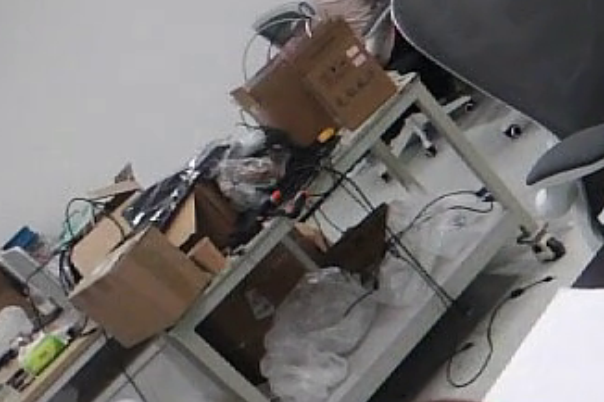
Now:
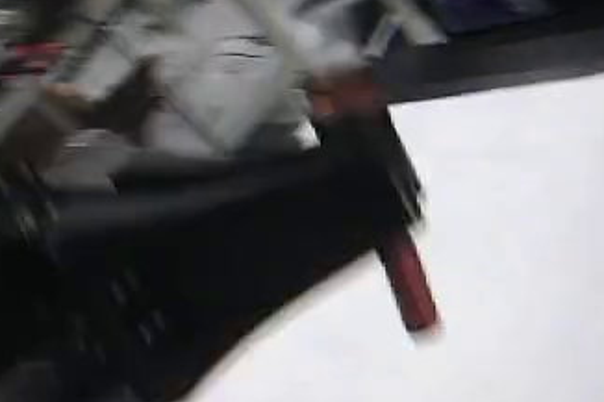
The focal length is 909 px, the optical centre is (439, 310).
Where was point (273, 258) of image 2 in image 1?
moved
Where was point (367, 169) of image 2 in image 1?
moved
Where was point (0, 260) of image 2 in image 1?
moved
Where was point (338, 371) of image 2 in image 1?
out of view
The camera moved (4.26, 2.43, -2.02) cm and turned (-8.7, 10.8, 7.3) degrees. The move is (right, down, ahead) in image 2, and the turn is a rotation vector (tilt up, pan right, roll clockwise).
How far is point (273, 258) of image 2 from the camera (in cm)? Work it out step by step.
Match in image 1: it moved, so can't triangulate
Depth by eye ≈ 23.8 cm
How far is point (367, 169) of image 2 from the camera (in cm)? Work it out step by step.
Match in image 1: it moved, so can't triangulate
Depth by eye ≈ 23.4 cm
